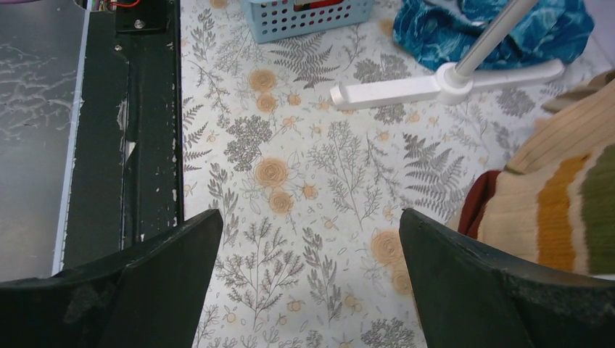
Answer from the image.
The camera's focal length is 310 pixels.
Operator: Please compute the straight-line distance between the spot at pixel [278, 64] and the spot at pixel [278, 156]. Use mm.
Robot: About 153 mm.
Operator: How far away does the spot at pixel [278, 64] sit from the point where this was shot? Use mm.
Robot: About 470 mm.
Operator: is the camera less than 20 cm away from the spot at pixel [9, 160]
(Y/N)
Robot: N.
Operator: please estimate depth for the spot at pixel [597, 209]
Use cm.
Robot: About 12.9 cm.
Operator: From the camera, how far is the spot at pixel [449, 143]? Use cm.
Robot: About 44.0 cm.
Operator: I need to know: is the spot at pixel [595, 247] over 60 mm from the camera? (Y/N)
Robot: Y.
